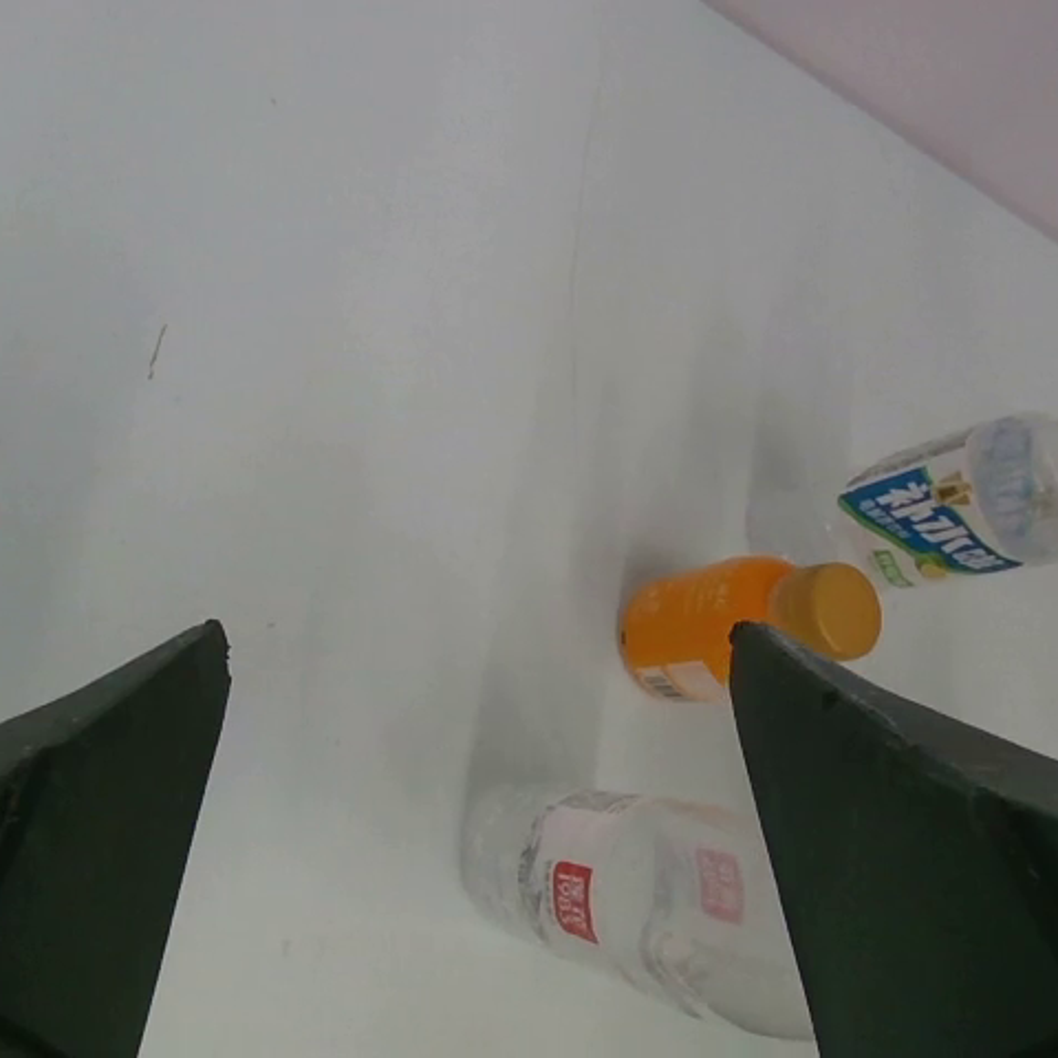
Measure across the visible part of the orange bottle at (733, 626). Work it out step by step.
Actual span ≈ 12.1 cm
Edge pixels: (625, 658), (873, 586)
Span in pixels = √((873 − 625)² + (658 − 586)²) = 258 px
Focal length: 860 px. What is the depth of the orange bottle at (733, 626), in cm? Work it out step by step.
Depth = focal length × actual span ÷ span in pixels = 860 × 12.1 ÷ 258 = 40.3 cm
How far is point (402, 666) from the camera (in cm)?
38.0
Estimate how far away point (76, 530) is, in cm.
33.3
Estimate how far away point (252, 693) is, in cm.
34.9
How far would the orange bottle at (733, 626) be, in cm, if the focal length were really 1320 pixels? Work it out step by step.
Depth = focal length × actual span ÷ span in pixels = 1320 × 12.1 ÷ 258 = 61.9 cm
